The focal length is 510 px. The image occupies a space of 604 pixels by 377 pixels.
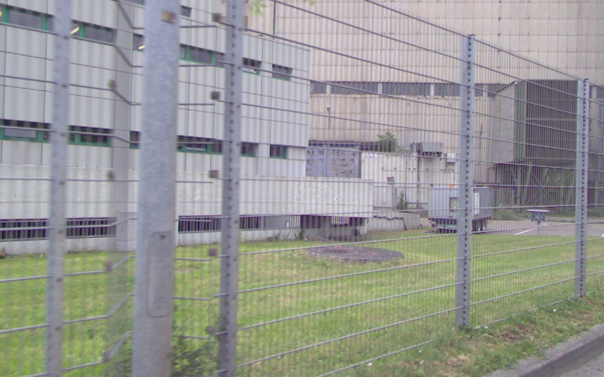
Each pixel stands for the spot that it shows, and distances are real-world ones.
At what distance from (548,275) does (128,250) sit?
12.5 metres

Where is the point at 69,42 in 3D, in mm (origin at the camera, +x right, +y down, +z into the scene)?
(-993, -600, 2152)

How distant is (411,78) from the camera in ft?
162

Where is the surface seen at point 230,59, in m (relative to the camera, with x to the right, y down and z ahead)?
(-0.38, -0.66, 2.70)

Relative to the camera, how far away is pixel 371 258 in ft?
34.4

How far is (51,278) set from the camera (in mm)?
9850

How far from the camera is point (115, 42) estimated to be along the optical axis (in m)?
2.31

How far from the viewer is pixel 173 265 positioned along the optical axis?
10899 mm

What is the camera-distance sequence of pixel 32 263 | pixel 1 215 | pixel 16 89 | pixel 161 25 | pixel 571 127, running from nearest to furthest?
pixel 161 25, pixel 571 127, pixel 32 263, pixel 1 215, pixel 16 89

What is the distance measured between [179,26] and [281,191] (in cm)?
1845

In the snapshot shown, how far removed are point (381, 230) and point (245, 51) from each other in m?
23.8

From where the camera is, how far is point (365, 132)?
49.8 m

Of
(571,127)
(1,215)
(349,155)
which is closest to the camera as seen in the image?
(571,127)

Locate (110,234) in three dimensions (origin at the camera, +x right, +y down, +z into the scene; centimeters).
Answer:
(-616, 143, 1641)

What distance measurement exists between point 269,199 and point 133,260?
26.4 ft

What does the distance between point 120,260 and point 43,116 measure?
9063 millimetres

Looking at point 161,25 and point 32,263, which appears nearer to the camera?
point 161,25

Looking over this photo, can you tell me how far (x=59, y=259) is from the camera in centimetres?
1370

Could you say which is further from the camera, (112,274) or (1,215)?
(1,215)

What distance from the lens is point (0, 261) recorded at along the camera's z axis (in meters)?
13.4

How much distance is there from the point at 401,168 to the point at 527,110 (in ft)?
35.9

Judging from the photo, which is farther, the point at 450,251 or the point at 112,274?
the point at 450,251

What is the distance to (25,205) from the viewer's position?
578 inches
